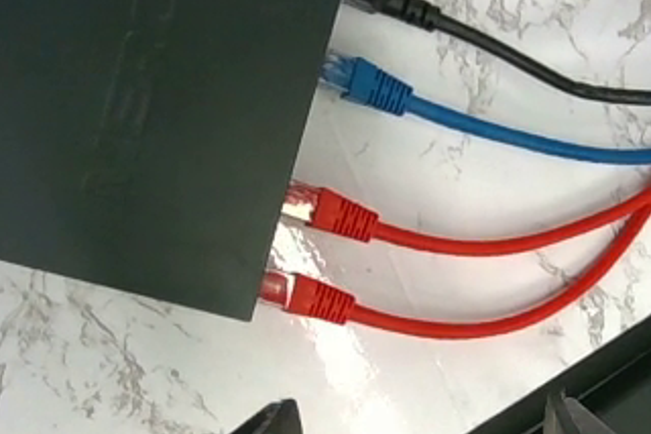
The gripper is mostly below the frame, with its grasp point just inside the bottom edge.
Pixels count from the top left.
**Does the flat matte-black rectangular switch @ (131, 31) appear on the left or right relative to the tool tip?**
Left

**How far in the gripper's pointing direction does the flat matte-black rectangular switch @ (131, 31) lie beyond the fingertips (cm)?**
12.1 centimetres

